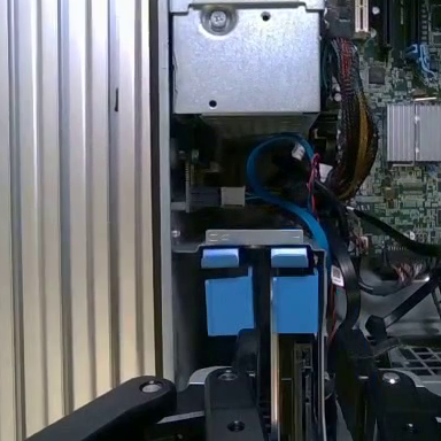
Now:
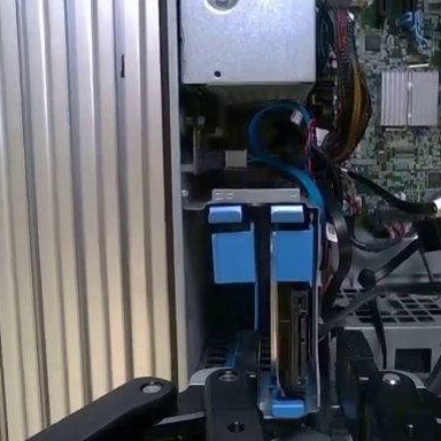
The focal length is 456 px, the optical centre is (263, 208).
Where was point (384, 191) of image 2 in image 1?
[393, 230]
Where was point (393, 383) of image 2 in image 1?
on the gripper
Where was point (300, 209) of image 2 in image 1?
[303, 252]
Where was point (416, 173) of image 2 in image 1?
[425, 211]
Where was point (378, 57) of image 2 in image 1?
[382, 90]
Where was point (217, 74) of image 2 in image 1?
[212, 103]
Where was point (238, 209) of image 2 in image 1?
[235, 252]
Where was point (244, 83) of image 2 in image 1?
[241, 113]
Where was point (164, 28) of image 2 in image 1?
[155, 54]
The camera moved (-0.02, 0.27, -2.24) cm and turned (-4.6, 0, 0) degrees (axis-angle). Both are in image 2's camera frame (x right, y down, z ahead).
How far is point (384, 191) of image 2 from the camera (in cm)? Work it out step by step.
In image 1: (393, 230)
Lens distortion: small
With the camera's turn undone = (393, 230) rotated by (4.6, 0, 0) degrees = (393, 193)
Disparity in x = 393 − 384 = 9 px, too small to triangulate
Depth by eye ≈ 35.9 cm
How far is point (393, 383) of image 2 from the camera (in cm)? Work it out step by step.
In image 1: it moves with the camera, so can't triangulate
Depth by eye ≈ 11.1 cm
